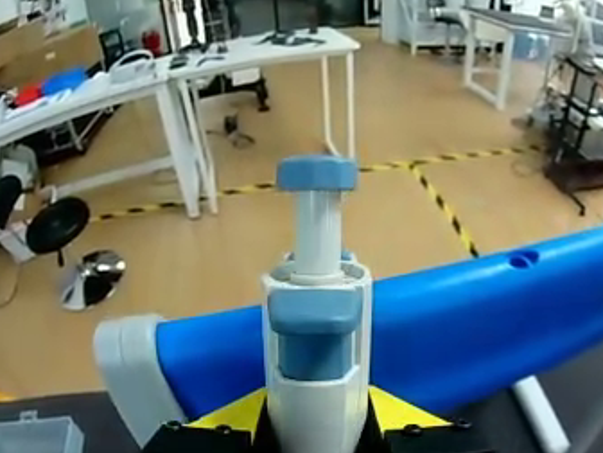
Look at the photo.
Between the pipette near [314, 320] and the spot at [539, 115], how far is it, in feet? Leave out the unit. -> 9.8
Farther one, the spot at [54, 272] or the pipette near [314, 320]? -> spot at [54, 272]
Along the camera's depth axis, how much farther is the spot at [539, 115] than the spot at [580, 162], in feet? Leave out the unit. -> 1.3
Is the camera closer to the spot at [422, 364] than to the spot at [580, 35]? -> yes
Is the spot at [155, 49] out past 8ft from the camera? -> yes
